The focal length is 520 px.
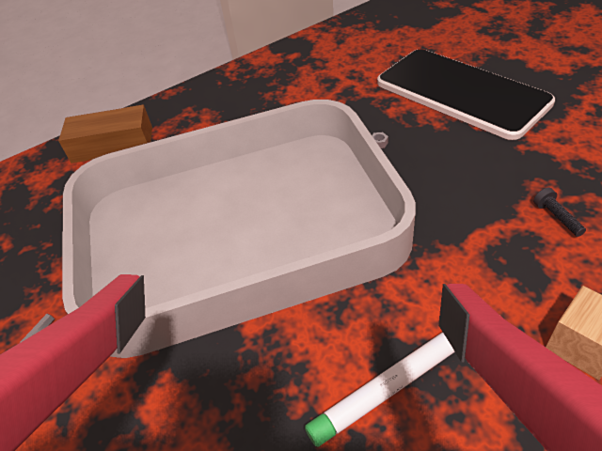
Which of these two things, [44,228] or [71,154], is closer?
[44,228]

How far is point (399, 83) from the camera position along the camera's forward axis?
0.473 metres

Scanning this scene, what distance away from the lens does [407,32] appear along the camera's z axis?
0.550 m

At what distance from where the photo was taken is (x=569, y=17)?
21.19 inches

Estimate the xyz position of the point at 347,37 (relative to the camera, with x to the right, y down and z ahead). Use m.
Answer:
(0.050, -0.203, 0.556)

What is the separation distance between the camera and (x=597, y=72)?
46.8 centimetres

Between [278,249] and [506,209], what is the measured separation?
164 mm

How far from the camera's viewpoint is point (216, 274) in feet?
1.148

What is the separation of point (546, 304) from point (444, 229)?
82mm

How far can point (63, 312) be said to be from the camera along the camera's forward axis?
0.345m

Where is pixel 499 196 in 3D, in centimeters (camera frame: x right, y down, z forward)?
(14.5, -2.1, 37.7)

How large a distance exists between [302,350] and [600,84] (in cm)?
36.2

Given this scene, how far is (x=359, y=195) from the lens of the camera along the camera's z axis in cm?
38.7

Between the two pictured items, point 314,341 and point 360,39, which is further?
point 360,39

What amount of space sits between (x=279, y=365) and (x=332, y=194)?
0.466 feet

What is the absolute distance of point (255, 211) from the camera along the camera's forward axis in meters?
0.387
